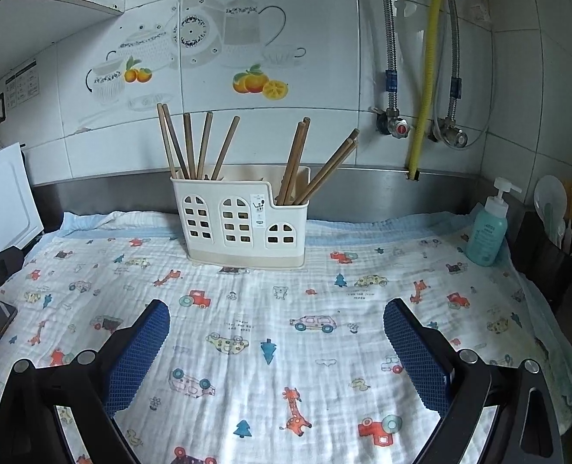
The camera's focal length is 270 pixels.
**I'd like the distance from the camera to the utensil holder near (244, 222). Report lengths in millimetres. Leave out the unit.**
368

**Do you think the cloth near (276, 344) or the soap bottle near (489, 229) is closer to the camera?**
cloth

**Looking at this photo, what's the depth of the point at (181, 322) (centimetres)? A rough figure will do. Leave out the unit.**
31

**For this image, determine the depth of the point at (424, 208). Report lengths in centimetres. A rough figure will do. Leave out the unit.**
53

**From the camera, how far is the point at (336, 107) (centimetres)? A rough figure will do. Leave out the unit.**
45

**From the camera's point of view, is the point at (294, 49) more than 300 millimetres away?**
Yep.

